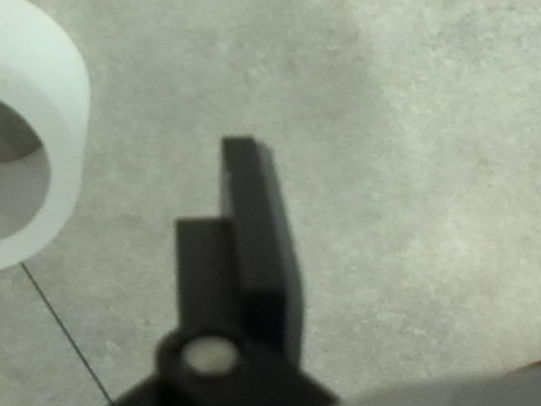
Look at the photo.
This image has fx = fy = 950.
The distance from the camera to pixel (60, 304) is 0.293 metres.
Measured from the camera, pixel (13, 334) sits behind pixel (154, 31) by 0.049 metres.
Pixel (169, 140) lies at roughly 0.267 metres from the camera.
